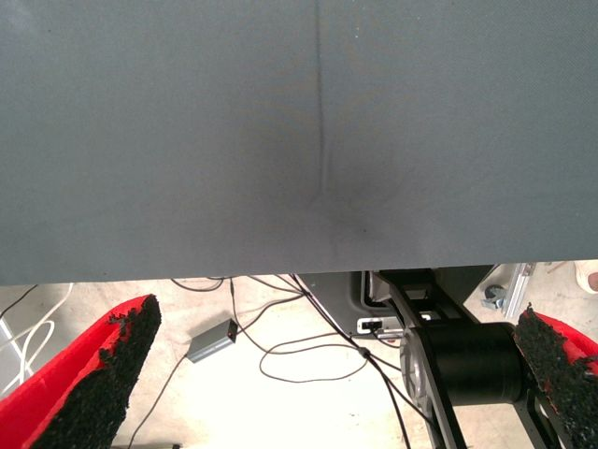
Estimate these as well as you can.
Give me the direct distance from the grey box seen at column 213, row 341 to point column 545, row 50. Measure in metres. 1.079
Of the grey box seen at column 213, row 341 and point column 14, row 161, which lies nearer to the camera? point column 14, row 161
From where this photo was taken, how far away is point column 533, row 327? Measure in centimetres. 9.0
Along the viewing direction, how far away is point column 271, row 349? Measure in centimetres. 114.9
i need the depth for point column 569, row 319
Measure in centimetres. 111.8
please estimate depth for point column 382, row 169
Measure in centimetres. 25.0
